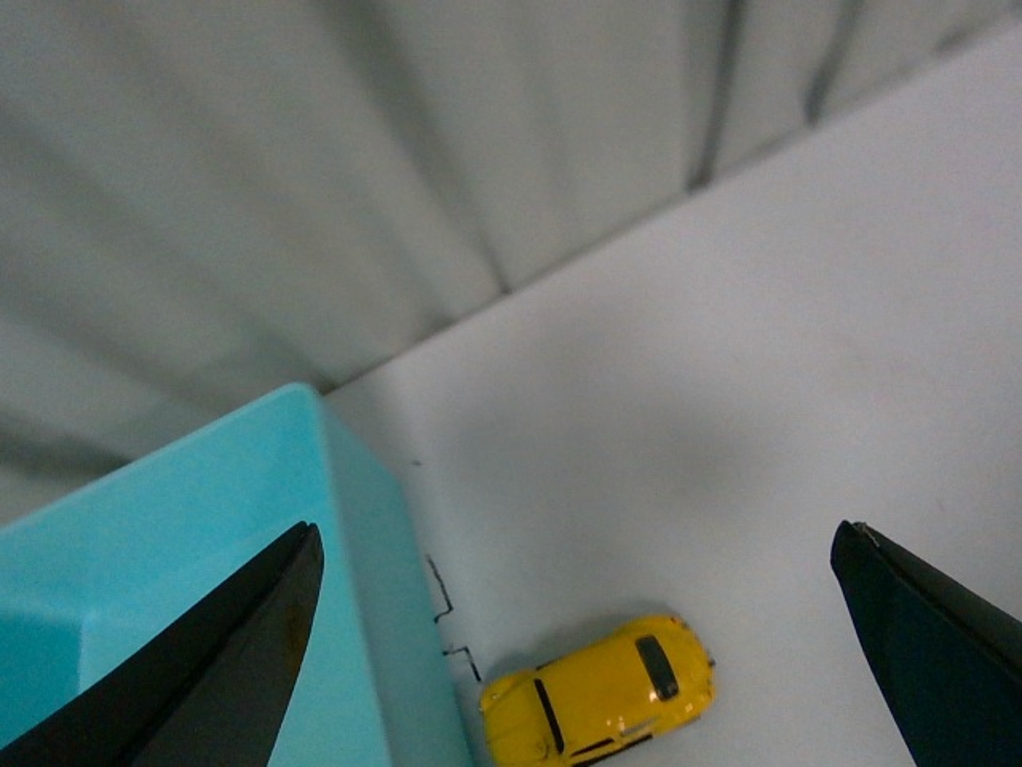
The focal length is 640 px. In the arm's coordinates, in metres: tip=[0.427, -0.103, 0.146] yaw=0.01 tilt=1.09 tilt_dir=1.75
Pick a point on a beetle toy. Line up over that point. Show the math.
Beetle toy: at (598, 691)
Where the gripper would land: (665, 679)
Error right in the image ≈ -0.027 m
Error up in the image ≈ -0.005 m
Image right, in the arm's axes = (cos(yaw), sin(yaw)) = (cos(0.01), sin(0.01)) = (1.000, 0.010)
Image up, in the arm's axes = (-sin(yaw), cos(yaw)) = (-0.010, 1.000)
Move = error right × image right + error up × image up = -0.027 × (1.000, 0.010) + (-0.005) × (-0.010, 1.000) = (-0.027, -0.005) m
New position = tip + move = (0.427, -0.103) + (-0.027, -0.005) = (0.400, -0.108) m
Distance to move = √((-0.027)² + (-0.005)²) = 0.027 m
Lined up before moving (within 0.02 m)? 0.027 ≥ 0.02, so no
